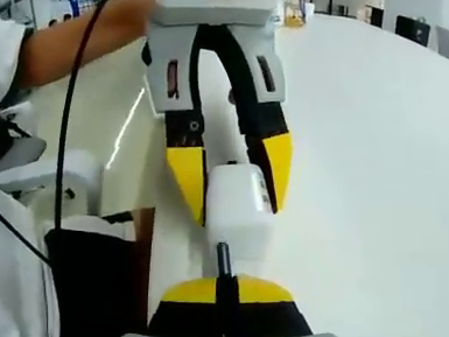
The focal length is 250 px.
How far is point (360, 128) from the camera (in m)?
0.250
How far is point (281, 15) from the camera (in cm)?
76.5
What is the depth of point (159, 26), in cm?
13.6
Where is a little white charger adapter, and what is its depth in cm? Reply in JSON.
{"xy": [239, 212], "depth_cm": 12.8}
